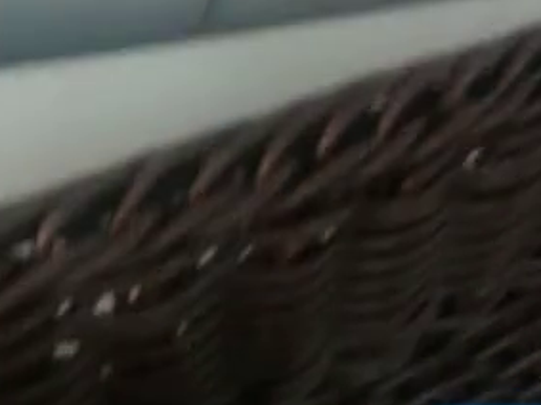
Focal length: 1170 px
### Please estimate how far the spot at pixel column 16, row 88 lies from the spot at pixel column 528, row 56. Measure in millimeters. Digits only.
106

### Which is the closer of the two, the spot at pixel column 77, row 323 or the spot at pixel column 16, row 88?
spot at pixel column 77, row 323

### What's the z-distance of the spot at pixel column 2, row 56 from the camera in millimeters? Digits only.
288

